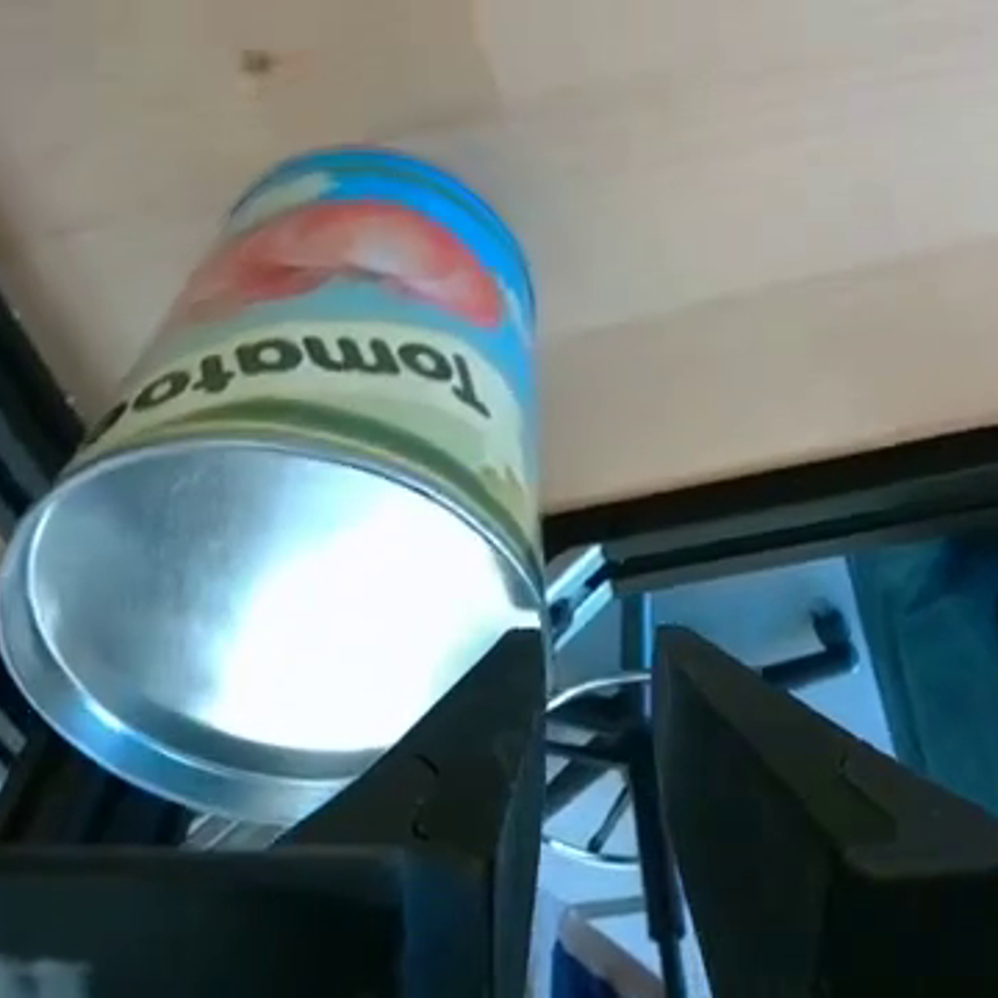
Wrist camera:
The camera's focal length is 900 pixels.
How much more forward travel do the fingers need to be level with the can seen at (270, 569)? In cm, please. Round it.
It's 1 centimetre.
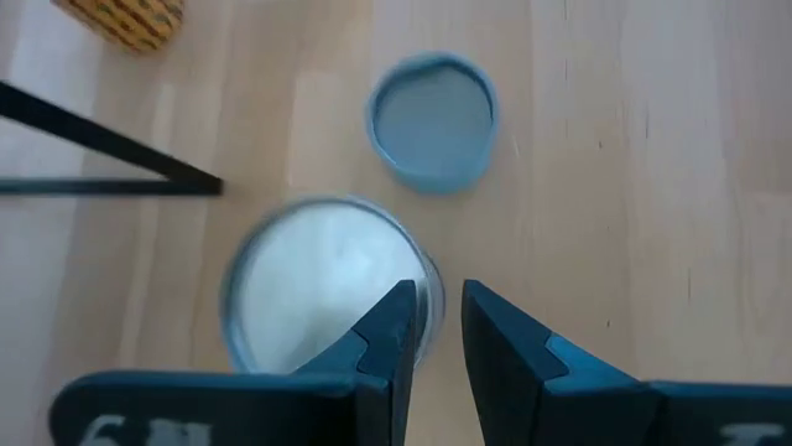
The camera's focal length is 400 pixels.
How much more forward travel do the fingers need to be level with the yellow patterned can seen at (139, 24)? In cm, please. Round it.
It's 18 centimetres.
